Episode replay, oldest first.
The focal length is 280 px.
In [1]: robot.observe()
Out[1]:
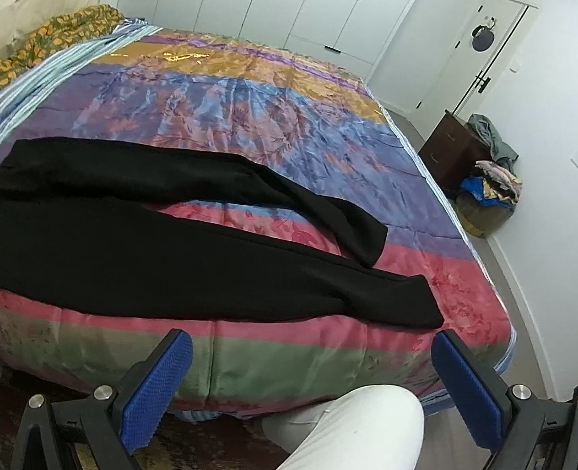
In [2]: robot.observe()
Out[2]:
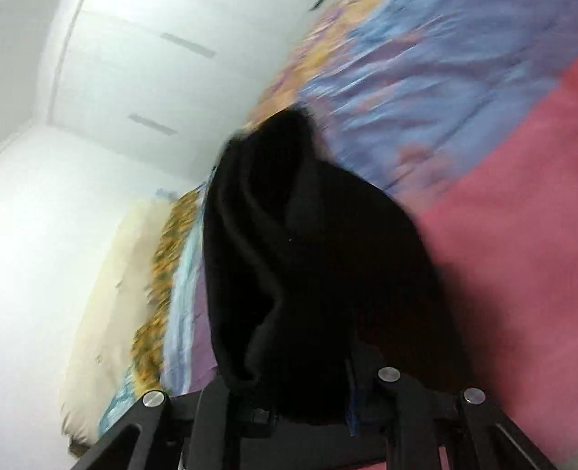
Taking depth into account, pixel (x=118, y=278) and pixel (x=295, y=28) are 2.12 metres apart.
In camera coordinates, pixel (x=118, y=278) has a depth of 1.39 metres.
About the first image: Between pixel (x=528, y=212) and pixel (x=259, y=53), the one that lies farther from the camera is pixel (x=528, y=212).
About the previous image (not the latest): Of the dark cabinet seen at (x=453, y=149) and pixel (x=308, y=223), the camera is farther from the dark cabinet seen at (x=453, y=149).
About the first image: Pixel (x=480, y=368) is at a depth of 0.07 metres.
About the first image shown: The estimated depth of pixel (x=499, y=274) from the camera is 1.58 metres.
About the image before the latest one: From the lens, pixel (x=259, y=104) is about 0.81 metres away.
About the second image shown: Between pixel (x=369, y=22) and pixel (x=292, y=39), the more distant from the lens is pixel (x=292, y=39).
